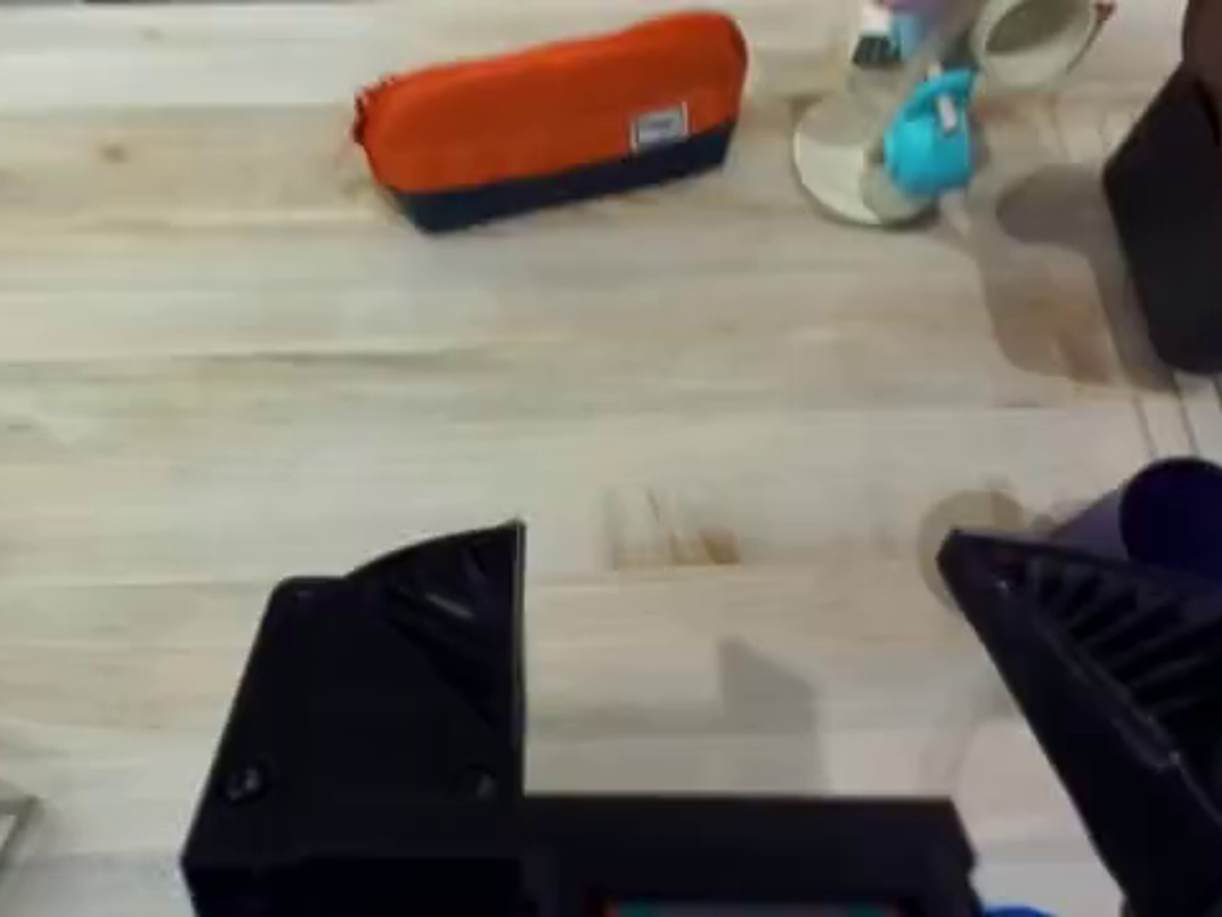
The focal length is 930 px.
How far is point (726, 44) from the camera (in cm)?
54.0
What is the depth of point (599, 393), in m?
0.552
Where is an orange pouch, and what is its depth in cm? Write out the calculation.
Position in the image: (563, 123)
Opposite edges: (371, 162), (742, 82)
Span in pixels = sqrt((742 - 371)^2 + (162 - 82)^2) = 380 px
Real span ≈ 22.9 cm
Distance = focal length * real span / span in pixels = 930 * 22.9 / 380 = 56.0 cm
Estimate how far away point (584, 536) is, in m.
0.523
